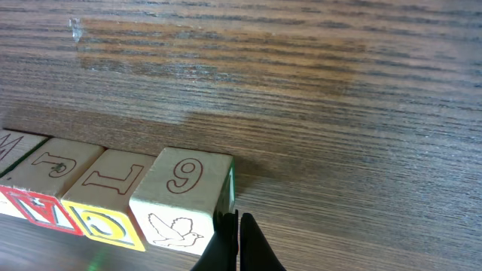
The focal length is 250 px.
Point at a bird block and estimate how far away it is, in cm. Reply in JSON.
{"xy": [183, 196], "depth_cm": 8.3}
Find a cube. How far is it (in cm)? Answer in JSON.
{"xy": [38, 183], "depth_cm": 9.6}
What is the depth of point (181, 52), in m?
0.08
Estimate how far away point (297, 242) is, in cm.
12.8
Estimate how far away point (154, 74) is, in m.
0.08
